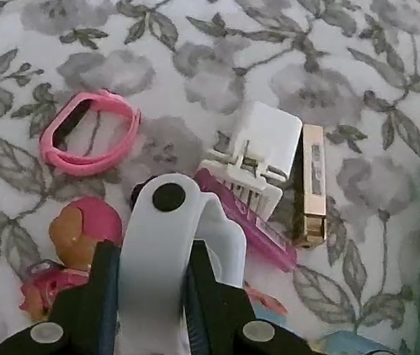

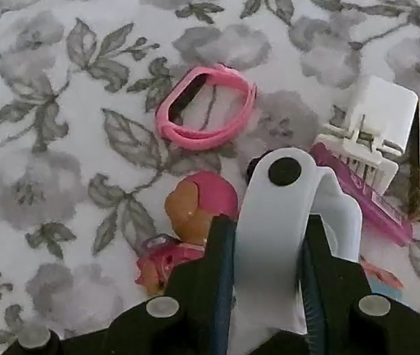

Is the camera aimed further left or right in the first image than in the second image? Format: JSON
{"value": "right"}
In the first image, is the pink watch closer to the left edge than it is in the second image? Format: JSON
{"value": "yes"}
